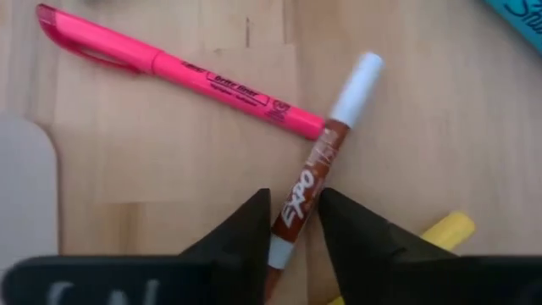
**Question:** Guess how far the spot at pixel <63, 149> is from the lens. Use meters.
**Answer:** roughly 0.121m

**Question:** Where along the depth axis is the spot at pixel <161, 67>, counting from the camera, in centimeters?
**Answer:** roughly 11.1cm

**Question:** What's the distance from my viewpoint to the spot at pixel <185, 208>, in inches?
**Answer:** roughly 4.5in

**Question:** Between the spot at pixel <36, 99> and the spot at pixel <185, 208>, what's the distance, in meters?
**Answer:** roughly 0.086m

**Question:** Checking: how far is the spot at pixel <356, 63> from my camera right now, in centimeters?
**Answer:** roughly 11.1cm

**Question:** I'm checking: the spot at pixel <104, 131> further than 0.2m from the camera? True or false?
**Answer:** false

